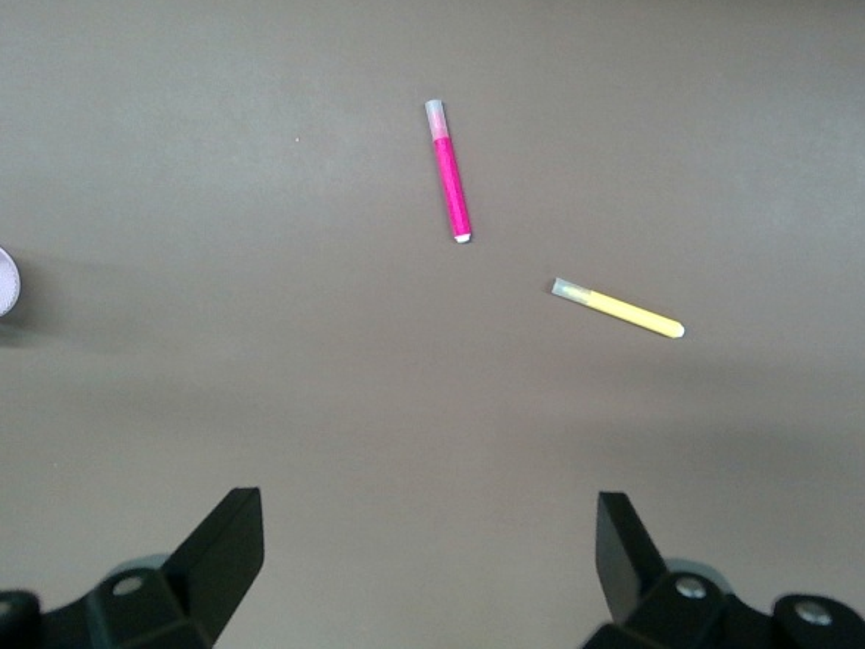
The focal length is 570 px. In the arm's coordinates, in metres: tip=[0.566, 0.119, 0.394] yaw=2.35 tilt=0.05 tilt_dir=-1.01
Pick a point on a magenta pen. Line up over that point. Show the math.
Magenta pen: pixel (436, 112)
Spot straight below the gripper: (481, 316)
Error right in the image ≈ -0.039 m
Error up in the image ≈ 0.194 m
Image right, in the arm's axes = (cos(yaw), sin(yaw)) = (cos(2.35), sin(2.35)) = (-0.703, 0.711)
Image up, in the arm's axes = (-sin(yaw), cos(yaw)) = (-0.711, -0.703)
Move = error right * image right + error up * image up = -0.039 * (-0.703, 0.711) + 0.194 * (-0.711, -0.703) = (-0.111, -0.164) m
Goal = tip + move = (0.566, 0.119) + (-0.111, -0.164) = (0.455, -0.045) m
Length of the move = sqrt((-0.111)^2 + (-0.164)^2) = 0.198 m
Lined up to begin with (within 0.02 m)? 0.198 >= 0.02, so no
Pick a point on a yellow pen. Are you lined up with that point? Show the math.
Yellow pen: pixel (580, 295)
Spot straight below the gripper: (481, 316)
Error right in the image ≈ 0.095 m
Error up in the image ≈ 0.021 m
Image right, in the arm's axes = (cos(yaw), sin(yaw)) = (cos(2.35), sin(2.35)) = (-0.703, 0.711)
Image up, in the arm's axes = (-sin(yaw), cos(yaw)) = (-0.711, -0.703)
Move = error right * image right + error up * image up = 0.095 * (-0.703, 0.711) + 0.021 * (-0.711, -0.703) = (-0.082, 0.053) m
Goal = tip + move = (0.566, 0.119) + (-0.082, 0.053) = (0.484, 0.172) m
Length of the move = sqrt((-0.082)^2 + 0.053^2) = 0.098 m
Lined up (within 0.02 m)? 0.098 >= 0.02, so no
